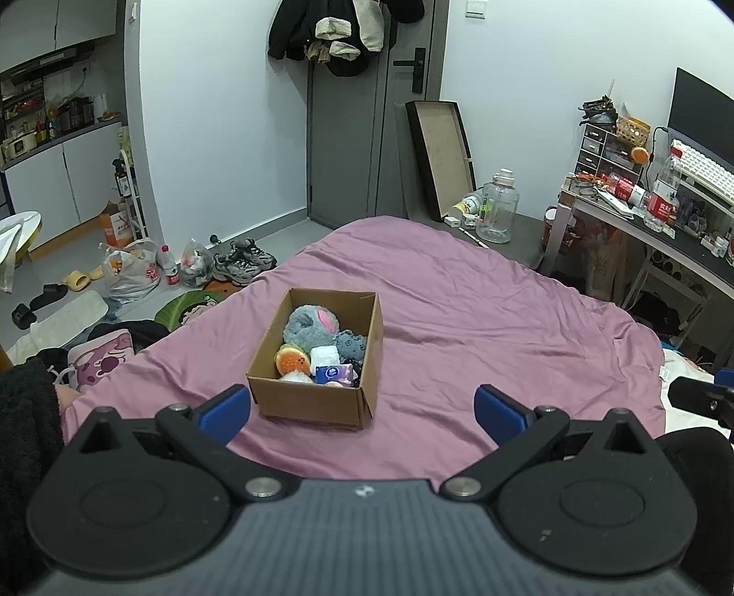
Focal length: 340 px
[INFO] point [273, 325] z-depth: 486 millimeters
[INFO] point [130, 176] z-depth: 1253 millimeters
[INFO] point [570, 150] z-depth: 947 millimeters
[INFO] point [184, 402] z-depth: 459 millimeters
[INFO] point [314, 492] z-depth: 58 millimeters
